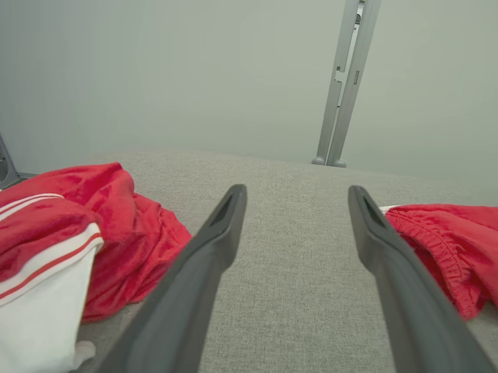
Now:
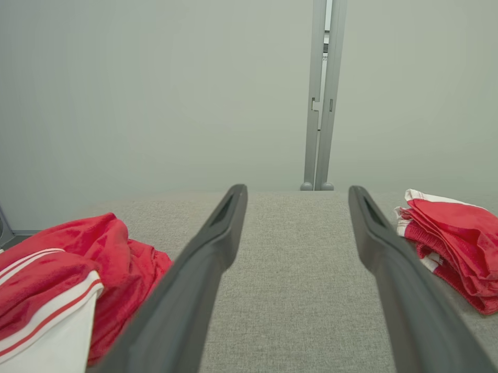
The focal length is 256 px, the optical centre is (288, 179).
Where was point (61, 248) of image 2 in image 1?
[60, 195]
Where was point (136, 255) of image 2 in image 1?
[141, 210]
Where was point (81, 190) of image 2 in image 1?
[88, 139]
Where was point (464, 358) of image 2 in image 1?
on the gripper
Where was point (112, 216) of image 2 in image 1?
[118, 166]
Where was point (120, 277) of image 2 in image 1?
[123, 232]
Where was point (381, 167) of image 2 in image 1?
[398, 150]
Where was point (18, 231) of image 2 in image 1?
[23, 174]
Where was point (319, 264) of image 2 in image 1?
[334, 243]
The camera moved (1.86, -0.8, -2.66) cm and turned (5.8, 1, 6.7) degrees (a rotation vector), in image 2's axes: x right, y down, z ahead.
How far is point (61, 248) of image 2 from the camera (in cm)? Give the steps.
Same point in image 1: (60, 195)
Lens distortion: too large to triangulate
Depth: about 22.2 cm
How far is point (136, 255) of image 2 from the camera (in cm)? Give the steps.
Same point in image 1: (141, 210)
Lens distortion: small
Corrected for the turn = (141, 210) rotated by (-5.8, -1, -6.7) degrees = (138, 255)
Disparity in x = 138 - 136 = 2 px, too small to triangulate
Depth: about 27.6 cm
